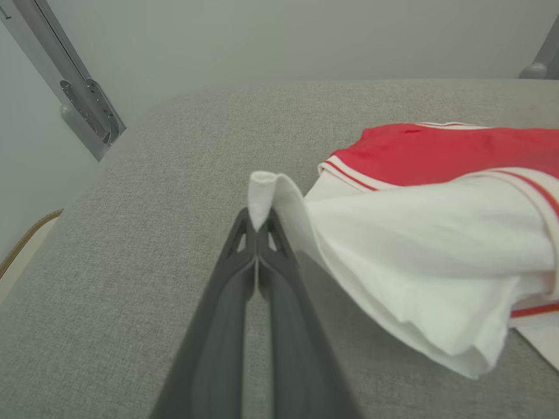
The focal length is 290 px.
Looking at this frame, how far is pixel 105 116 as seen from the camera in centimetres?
74.0

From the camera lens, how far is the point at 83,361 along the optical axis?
0.524ft

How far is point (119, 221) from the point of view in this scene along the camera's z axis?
0.731ft

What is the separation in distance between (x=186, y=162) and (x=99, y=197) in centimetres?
8.9

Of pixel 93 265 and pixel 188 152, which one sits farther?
pixel 188 152

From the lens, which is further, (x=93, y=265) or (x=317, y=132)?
(x=317, y=132)

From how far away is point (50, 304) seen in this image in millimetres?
187

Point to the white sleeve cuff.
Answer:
(428, 256)

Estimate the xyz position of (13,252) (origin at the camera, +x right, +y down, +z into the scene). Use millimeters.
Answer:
(-480, 79, 454)

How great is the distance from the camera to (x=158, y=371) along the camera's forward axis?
0.501ft

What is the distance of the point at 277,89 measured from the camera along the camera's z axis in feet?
1.04

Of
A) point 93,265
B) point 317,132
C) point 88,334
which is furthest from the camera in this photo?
point 317,132

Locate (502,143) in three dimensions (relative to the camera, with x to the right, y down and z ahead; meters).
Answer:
(0.145, -0.043, 0.196)

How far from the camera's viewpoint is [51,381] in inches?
6.09

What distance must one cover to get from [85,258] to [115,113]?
70.1 centimetres

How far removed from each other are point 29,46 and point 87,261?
576mm

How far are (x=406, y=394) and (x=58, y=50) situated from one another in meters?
0.82

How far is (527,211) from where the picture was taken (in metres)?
0.10
